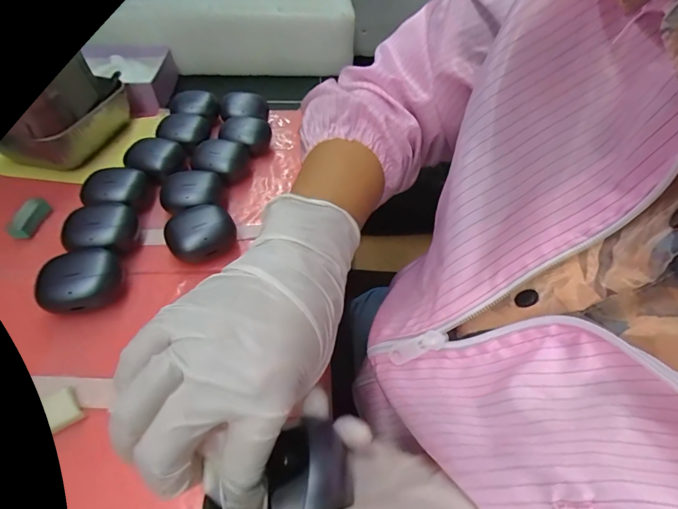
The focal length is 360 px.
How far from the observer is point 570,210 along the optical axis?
0.175m

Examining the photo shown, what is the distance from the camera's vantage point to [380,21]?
0.996 metres

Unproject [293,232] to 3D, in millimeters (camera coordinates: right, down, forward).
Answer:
(-25, -12, 199)

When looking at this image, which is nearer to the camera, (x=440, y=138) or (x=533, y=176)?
(x=533, y=176)

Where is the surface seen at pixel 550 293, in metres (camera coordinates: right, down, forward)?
(0.099, 0.018, 0.169)

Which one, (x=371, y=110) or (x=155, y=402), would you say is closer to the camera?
(x=155, y=402)

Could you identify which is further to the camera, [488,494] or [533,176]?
[533,176]

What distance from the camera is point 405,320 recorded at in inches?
8.34

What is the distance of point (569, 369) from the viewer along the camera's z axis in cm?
14.5

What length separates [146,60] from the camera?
1.606 feet

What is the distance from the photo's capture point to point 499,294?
6.83 inches

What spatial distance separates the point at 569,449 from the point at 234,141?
0.375 meters

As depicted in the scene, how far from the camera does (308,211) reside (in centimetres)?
20.7

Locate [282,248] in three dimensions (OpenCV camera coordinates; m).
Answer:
(-0.031, -0.003, 0.194)

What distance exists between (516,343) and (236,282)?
13.5 centimetres

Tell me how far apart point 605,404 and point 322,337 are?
0.379 feet

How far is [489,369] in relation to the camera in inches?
6.67

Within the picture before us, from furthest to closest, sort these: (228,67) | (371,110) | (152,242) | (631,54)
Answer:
(228,67) → (152,242) → (371,110) → (631,54)

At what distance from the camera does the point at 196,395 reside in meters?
0.142

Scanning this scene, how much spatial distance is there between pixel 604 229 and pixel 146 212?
35.2 cm

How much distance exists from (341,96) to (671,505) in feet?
0.847

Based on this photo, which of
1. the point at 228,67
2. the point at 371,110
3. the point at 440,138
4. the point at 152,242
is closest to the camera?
the point at 371,110

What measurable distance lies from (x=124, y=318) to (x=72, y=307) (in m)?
0.035
